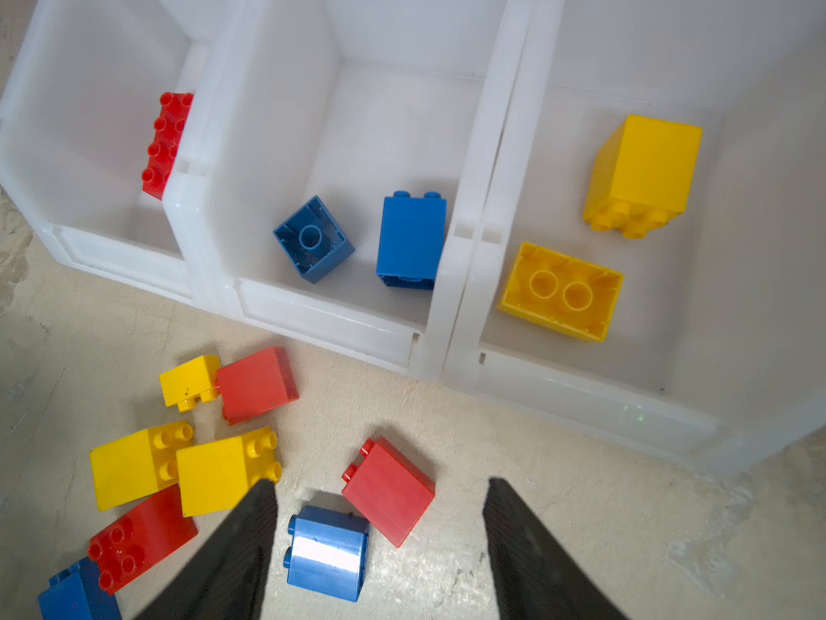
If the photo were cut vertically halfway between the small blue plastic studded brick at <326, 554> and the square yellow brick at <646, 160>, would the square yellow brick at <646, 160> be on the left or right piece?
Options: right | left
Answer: right
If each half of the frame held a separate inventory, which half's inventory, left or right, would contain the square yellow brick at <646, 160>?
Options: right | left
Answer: right
